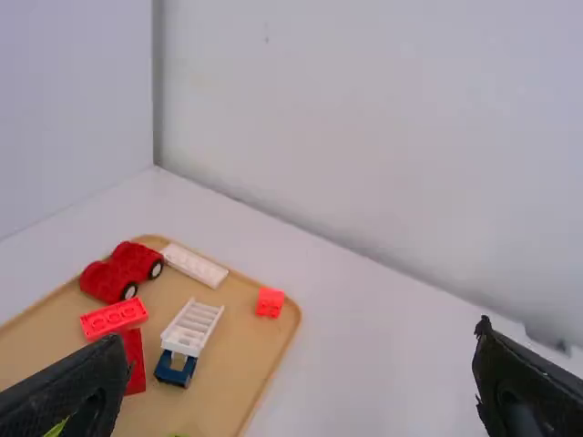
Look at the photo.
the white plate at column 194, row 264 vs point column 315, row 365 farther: The white plate at column 194, row 264.
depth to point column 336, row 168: 0.594 m.
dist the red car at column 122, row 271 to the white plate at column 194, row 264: 0.093 m.
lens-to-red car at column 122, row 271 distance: 0.429 m.
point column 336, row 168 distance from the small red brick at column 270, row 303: 0.261 m.
